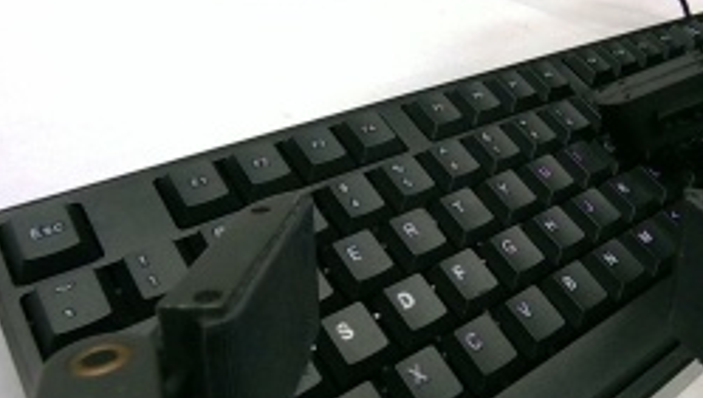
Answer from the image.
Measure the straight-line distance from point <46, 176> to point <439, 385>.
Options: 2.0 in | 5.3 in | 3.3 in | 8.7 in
5.3 in
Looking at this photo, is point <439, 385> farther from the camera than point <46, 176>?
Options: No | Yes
No
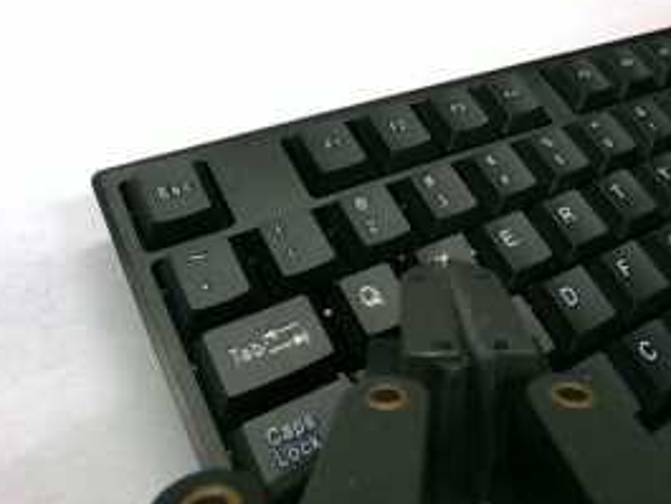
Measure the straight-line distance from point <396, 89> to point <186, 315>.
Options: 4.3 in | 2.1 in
4.3 in
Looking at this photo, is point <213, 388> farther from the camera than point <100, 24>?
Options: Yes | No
No
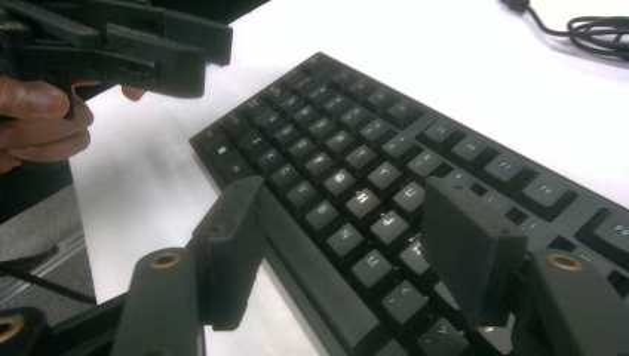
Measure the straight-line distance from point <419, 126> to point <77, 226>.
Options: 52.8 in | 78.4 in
52.8 in
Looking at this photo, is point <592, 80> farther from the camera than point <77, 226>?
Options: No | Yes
No
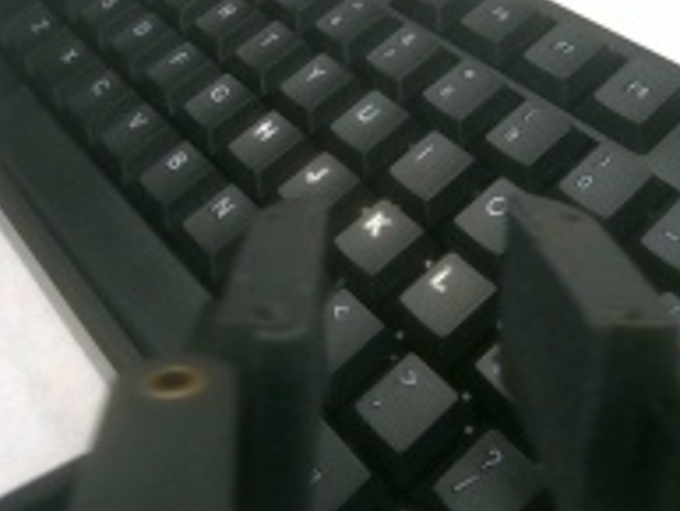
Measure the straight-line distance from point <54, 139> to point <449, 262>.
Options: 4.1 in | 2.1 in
4.1 in
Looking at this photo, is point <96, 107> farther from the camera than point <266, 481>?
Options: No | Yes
Yes
